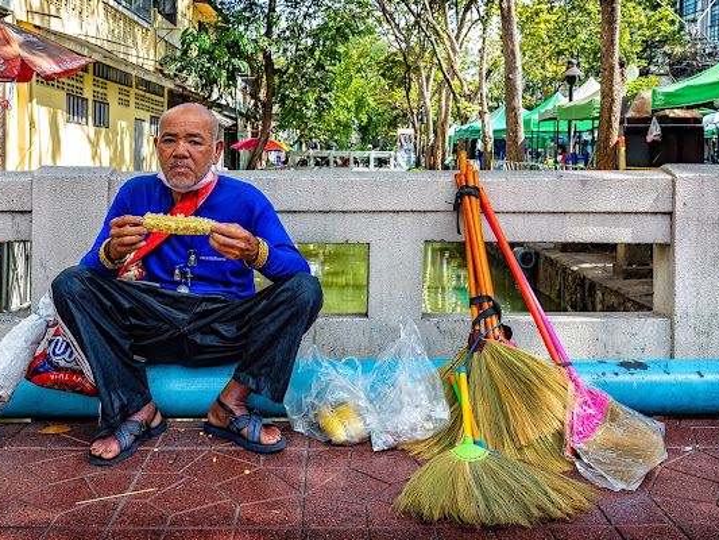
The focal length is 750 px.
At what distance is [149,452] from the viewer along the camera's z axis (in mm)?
2869

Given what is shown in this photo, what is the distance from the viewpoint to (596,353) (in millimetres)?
3848

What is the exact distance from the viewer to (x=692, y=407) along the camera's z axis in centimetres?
334

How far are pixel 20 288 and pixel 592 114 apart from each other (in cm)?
1009

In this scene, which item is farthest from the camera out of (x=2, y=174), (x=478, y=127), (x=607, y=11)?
(x=478, y=127)

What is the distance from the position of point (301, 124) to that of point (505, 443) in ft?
46.4

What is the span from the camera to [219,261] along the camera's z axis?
10.0 ft

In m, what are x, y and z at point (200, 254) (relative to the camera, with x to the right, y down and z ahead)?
(-0.64, -0.06, 3.04)

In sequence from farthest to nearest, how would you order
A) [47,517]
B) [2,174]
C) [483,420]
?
[2,174], [483,420], [47,517]

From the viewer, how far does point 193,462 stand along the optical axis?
9.16 ft

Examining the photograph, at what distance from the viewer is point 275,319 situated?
9.53 ft

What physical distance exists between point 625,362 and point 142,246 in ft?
7.11

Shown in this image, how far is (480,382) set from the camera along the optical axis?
9.58 ft

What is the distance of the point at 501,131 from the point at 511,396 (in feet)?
79.3

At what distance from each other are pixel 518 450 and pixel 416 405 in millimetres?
436

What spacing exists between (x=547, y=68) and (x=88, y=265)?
25609mm

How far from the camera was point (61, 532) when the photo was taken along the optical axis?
2.20 metres

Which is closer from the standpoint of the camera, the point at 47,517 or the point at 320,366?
the point at 47,517

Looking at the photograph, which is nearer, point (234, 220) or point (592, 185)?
point (234, 220)

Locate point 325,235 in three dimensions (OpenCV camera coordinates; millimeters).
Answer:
(-165, -168, 3675)

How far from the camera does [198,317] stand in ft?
9.85

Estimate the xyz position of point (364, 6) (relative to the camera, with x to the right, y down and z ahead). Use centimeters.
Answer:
(13, -621, 1779)

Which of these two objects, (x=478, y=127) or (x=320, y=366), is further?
(x=478, y=127)
